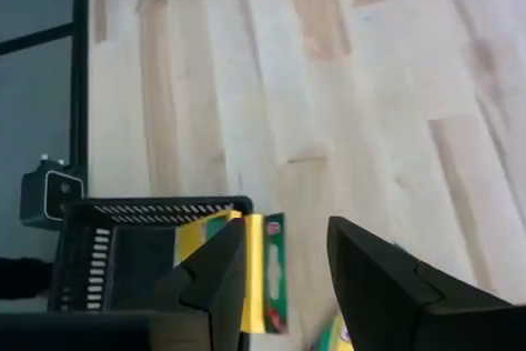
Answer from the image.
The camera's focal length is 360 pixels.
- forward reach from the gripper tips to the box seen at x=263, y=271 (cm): 9.4
